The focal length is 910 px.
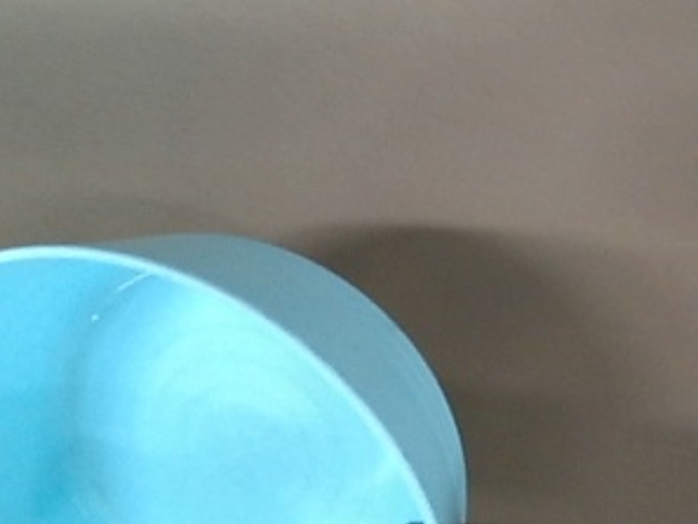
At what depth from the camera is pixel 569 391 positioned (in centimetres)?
21.6

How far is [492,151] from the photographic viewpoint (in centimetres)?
20.5

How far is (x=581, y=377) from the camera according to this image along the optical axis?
21.4cm

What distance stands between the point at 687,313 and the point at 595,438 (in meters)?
0.04

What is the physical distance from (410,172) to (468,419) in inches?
2.52

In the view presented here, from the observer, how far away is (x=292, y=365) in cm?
19.7

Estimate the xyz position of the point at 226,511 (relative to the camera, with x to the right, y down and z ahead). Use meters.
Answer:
(-0.026, 0.056, 0.213)

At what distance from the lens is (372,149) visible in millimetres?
216

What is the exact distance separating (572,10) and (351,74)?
0.05 metres

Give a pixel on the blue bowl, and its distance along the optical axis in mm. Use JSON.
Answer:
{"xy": [111, 485], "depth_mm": 218}

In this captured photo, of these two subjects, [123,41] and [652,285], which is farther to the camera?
[123,41]

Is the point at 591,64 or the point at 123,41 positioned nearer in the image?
the point at 591,64

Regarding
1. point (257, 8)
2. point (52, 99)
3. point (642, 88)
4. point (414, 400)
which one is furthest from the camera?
point (52, 99)

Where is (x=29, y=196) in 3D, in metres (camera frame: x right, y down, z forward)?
(-0.081, -0.017, 0.253)

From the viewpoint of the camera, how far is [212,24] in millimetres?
220

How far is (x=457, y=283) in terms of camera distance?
0.22 metres

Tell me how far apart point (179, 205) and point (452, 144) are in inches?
2.86

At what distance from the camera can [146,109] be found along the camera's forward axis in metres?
0.23
